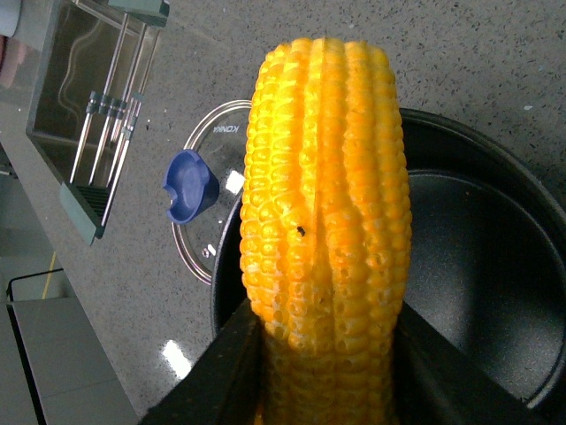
Input: Suppose the lid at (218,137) is rotated so it points at the corn. Does it then point left or right in the camera's view?
[1] right
[2] left
Output: 1
Input: Compared with the lid, which side edge of the frame is the corn closer to, right or left?
[1] right
[2] left
Output: 1
